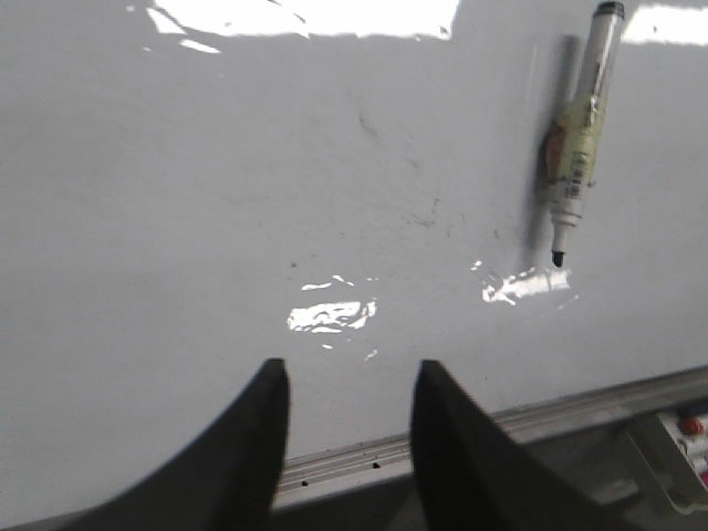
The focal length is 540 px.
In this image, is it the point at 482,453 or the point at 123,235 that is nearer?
the point at 482,453

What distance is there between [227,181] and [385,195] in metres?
0.071

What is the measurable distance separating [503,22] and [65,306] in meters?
0.236

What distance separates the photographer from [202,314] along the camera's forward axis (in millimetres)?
223

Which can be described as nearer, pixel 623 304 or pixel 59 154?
pixel 59 154

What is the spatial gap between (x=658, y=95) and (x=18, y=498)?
35.8 centimetres

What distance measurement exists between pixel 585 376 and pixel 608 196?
9.7 centimetres

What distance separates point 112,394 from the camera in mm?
212

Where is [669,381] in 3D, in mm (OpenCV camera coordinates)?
(177, 77, 310)

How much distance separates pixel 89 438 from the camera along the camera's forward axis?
209 mm

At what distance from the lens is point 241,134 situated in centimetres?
22.8

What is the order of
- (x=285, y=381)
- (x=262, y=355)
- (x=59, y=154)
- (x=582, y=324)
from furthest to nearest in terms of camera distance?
(x=582, y=324) > (x=262, y=355) > (x=59, y=154) > (x=285, y=381)

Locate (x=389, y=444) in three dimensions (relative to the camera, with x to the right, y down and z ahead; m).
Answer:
(0.016, 0.092, 0.251)

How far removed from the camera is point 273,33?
0.764 ft

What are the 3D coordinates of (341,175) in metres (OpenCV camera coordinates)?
(-0.006, -0.030, 0.243)

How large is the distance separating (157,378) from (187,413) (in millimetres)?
19

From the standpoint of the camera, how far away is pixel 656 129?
307mm

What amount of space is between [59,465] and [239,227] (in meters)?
0.111

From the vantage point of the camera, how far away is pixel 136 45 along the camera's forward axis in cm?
21.5

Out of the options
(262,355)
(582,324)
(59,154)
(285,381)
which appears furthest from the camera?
(582,324)

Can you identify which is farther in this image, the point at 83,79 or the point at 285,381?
the point at 83,79

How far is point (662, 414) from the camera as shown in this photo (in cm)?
30.2

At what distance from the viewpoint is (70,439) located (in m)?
0.207
